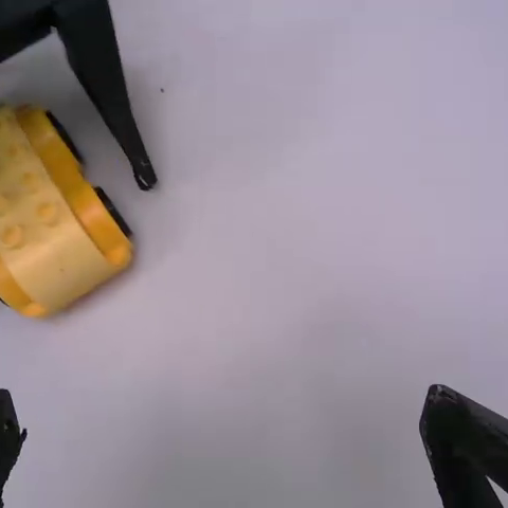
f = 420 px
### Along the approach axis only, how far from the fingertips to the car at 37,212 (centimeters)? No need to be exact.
approximately 8 centimeters

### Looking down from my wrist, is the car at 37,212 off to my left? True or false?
true

